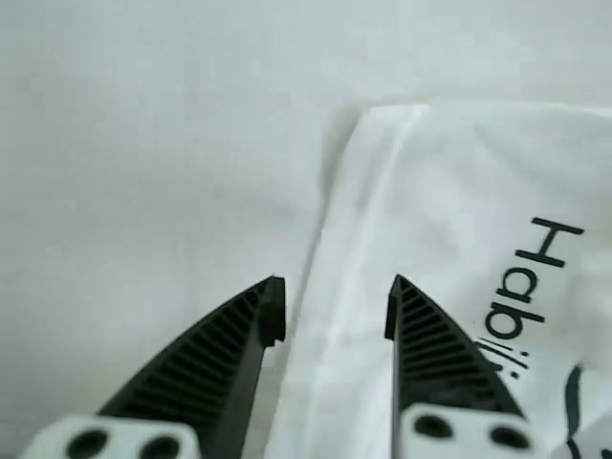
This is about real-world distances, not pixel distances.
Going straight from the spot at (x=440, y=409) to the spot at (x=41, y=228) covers 7.3 inches.
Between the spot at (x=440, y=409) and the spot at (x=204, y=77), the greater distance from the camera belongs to the spot at (x=204, y=77).
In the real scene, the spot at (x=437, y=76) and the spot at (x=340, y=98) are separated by 1.6 inches, point to point.
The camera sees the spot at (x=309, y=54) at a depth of 7.1 inches.
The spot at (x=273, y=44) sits 7.2 inches from the camera.
